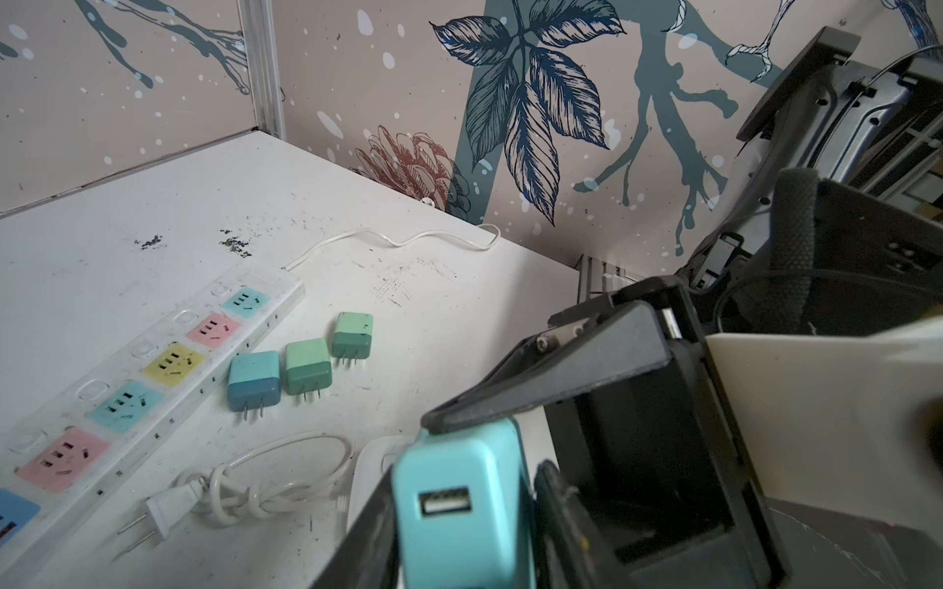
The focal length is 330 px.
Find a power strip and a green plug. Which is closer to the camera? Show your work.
Power strip: pixel (168, 359), depth: about 30.2 cm
Green plug: pixel (355, 324), depth: about 38.6 cm
Comparison: 30.2 < 38.6
Answer: power strip
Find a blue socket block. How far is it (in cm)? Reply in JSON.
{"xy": [253, 391], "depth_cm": 30.6}
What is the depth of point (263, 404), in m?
0.317
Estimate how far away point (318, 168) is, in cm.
64.1
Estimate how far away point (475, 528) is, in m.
0.071
